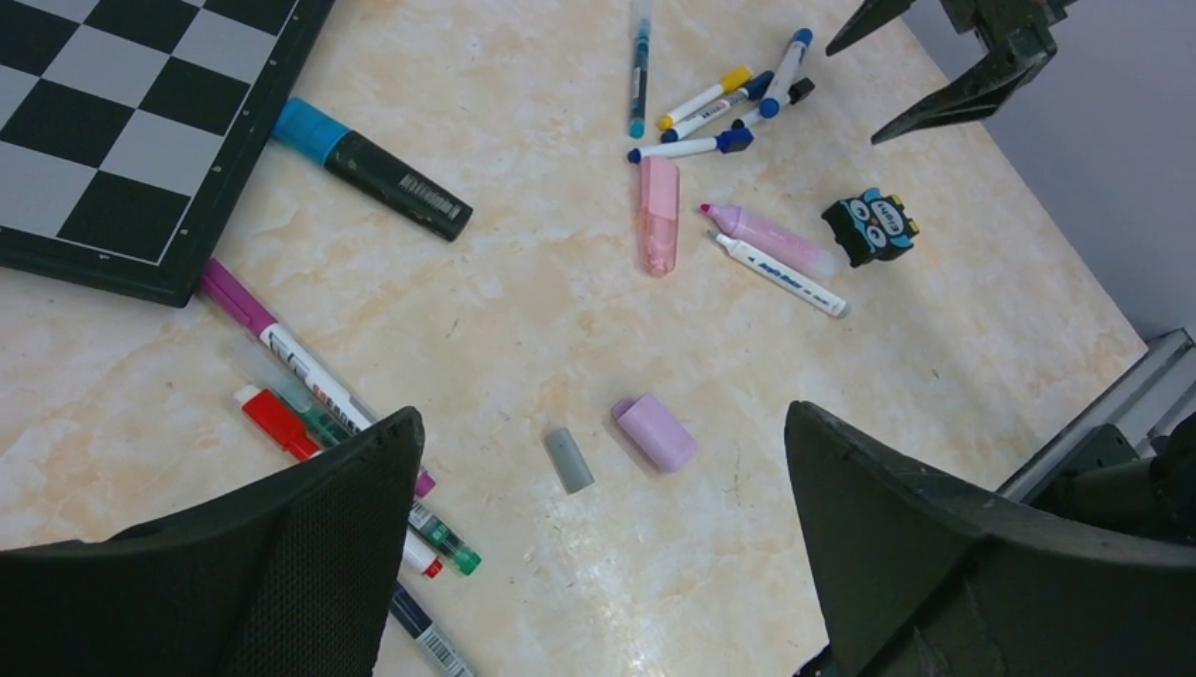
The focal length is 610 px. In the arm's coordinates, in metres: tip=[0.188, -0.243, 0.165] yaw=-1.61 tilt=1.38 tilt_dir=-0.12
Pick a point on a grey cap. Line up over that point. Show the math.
Grey cap: at (570, 466)
Going straight down, the gripper lands at: (480, 529)
Error right in the image ~ 0.039 m
Error up in the image ~ 0.032 m
Image right, in the arm's axes = (cos(yaw), sin(yaw)) = (cos(-1.61), sin(-1.61)) = (-0.039, -0.999)
Image up, in the arm's axes = (-sin(yaw), cos(yaw)) = (0.999, -0.039)
Move = error right * image right + error up * image up = 0.039 * (-0.039, -0.999) + 0.032 * (0.999, -0.039) = (0.030, -0.040) m
New position = tip + move = (0.188, -0.243) + (0.030, -0.040) = (0.218, -0.283) m
Length of the move = sqrt(0.030**2 + (-0.040)**2) = 0.050 m
Lined up before moving (within 0.02 m)? 0.050 >= 0.02, so no
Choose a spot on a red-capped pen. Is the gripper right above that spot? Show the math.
Red-capped pen: at (263, 408)
Going straight down, the gripper lands at: (480, 529)
Error right in the image ~ -0.097 m
Error up in the image ~ 0.037 m
Image right, in the arm's axes = (cos(yaw), sin(yaw)) = (cos(-1.61), sin(-1.61)) = (-0.039, -0.999)
Image up, in the arm's axes = (-sin(yaw), cos(yaw)) = (0.999, -0.039)
Move = error right * image right + error up * image up = -0.097 * (-0.039, -0.999) + 0.037 * (0.999, -0.039) = (0.041, 0.095) m
New position = tip + move = (0.188, -0.243) + (0.041, 0.095) = (0.229, -0.148) m
Length of the move = sqrt(0.041**2 + 0.095**2) = 0.103 m
Lined up (within 0.02 m)? 0.103 >= 0.02, so no
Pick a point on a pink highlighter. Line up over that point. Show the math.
Pink highlighter: at (745, 226)
Going straight down, the gripper lands at: (480, 529)
Error right in the image ~ 0.149 m
Error up in the image ~ 0.201 m
Image right, in the arm's axes = (cos(yaw), sin(yaw)) = (cos(-1.61), sin(-1.61)) = (-0.039, -0.999)
Image up, in the arm's axes = (-sin(yaw), cos(yaw)) = (0.999, -0.039)
Move = error right * image right + error up * image up = 0.149 * (-0.039, -0.999) + 0.201 * (0.999, -0.039) = (0.195, -0.157) m
New position = tip + move = (0.188, -0.243) + (0.195, -0.157) = (0.383, -0.400) m
Length of the move = sqrt(0.195**2 + (-0.157)**2) = 0.250 m
Lined up before moving (within 0.02 m)? 0.250 >= 0.02, so no
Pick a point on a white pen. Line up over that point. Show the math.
White pen: at (786, 278)
Going straight down, the gripper lands at: (480, 529)
Error right in the image ~ 0.180 m
Error up in the image ~ 0.171 m
Image right, in the arm's axes = (cos(yaw), sin(yaw)) = (cos(-1.61), sin(-1.61)) = (-0.039, -0.999)
Image up, in the arm's axes = (-sin(yaw), cos(yaw)) = (0.999, -0.039)
Move = error right * image right + error up * image up = 0.180 * (-0.039, -0.999) + 0.171 * (0.999, -0.039) = (0.164, -0.186) m
New position = tip + move = (0.188, -0.243) + (0.164, -0.186) = (0.352, -0.429) m
Length of the move = sqrt(0.164**2 + (-0.186)**2) = 0.248 m
Lined up before moving (within 0.02 m)? 0.248 >= 0.02, so no
